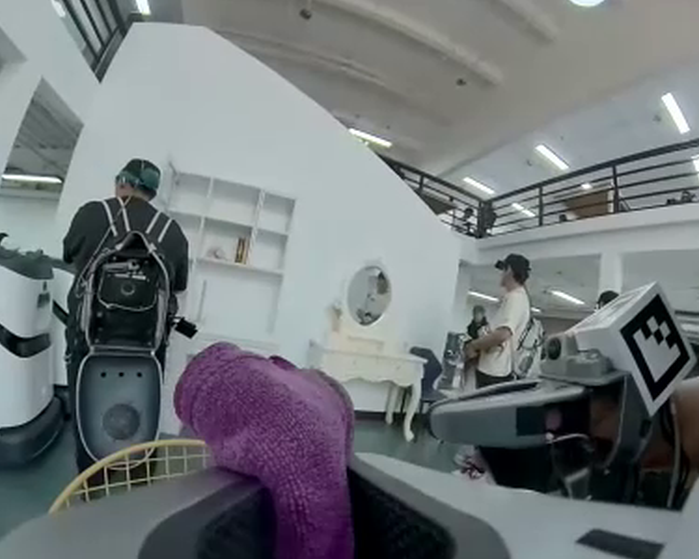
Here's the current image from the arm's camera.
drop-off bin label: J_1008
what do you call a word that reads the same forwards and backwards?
a palindrome
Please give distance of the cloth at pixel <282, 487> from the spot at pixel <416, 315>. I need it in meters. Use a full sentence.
The distance of the cloth at pixel <282, 487> from the spot at pixel <416, 315> is about 2.91 metres.
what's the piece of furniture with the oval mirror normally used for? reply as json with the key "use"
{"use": "sitting at to do makeup or hair"}
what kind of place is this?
it's a big indoor space with white walls, a high ceiling and an upper level with railings.
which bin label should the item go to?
it should go to the bin labelled J_1008.
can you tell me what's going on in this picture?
a purple cloth is held up close to the camera in a large white indoor space, with people wearing caps standing around and some furniture and robot-like equipment behind it.
